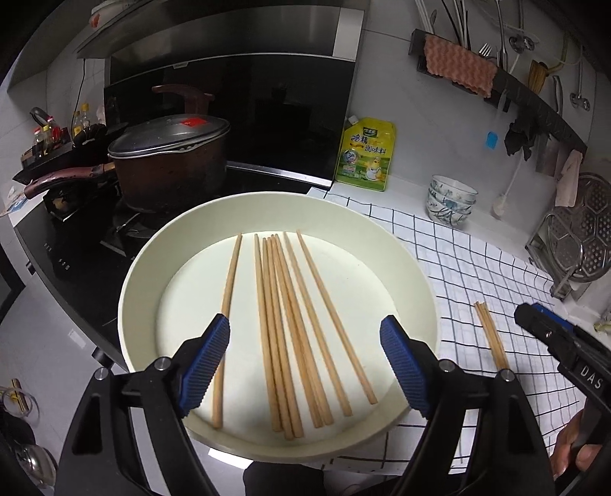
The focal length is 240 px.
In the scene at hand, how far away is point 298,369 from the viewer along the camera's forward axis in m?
0.187

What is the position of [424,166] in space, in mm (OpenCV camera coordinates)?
(300, -226, 505)

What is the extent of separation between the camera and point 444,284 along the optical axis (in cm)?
32.9

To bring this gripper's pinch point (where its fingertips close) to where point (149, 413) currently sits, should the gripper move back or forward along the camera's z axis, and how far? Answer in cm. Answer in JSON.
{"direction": "back", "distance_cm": 8.4}

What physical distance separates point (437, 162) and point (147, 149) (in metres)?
0.597

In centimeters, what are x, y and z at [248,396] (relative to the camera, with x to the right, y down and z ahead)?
(-4.6, 11.5, 16.2)

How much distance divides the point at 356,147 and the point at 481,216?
40.3 cm

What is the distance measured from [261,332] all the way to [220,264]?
0.340ft

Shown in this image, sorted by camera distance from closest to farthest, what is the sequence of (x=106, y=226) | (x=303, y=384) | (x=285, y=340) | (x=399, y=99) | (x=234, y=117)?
(x=303, y=384), (x=285, y=340), (x=106, y=226), (x=399, y=99), (x=234, y=117)

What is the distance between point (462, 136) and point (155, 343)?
69.3 centimetres

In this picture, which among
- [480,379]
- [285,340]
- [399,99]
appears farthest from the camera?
[399,99]

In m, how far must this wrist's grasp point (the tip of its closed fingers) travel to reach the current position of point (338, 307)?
0.121

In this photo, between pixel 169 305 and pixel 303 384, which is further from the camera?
pixel 169 305

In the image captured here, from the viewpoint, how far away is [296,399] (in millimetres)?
166

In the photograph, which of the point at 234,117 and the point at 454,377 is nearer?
the point at 454,377

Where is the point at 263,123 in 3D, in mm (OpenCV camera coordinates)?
(-96, -307, 472)

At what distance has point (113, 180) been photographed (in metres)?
0.455

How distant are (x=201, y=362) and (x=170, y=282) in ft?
0.632

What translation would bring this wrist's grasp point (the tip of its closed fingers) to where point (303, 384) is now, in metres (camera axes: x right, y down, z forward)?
(-0.002, 0.073, 0.045)

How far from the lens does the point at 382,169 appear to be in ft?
1.708

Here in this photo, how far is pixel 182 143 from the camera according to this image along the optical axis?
223mm

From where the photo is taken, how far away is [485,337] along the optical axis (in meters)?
0.256

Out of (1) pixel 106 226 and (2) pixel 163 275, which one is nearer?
(2) pixel 163 275

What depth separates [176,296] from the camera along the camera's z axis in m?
0.223

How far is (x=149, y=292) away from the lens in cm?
19.3

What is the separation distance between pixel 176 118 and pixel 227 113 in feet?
0.876

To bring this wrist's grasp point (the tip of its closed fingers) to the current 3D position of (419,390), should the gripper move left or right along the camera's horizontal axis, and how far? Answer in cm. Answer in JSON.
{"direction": "right", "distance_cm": 4.1}
